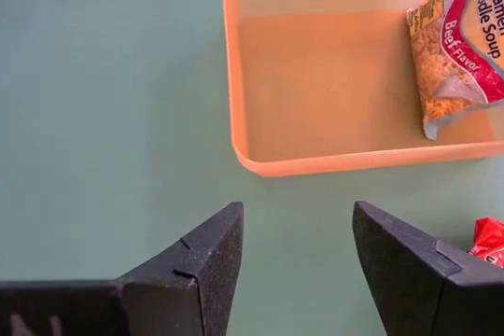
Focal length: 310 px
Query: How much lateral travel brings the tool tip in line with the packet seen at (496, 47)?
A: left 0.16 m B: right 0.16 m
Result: B
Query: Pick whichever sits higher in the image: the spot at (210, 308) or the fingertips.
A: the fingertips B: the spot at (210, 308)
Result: A
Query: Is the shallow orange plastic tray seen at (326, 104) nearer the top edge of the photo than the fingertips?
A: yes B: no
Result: A
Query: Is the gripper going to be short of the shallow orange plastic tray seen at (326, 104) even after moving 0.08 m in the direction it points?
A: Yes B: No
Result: A
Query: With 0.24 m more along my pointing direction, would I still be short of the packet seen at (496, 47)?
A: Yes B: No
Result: B
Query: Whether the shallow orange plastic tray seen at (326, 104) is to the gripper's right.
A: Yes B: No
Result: A
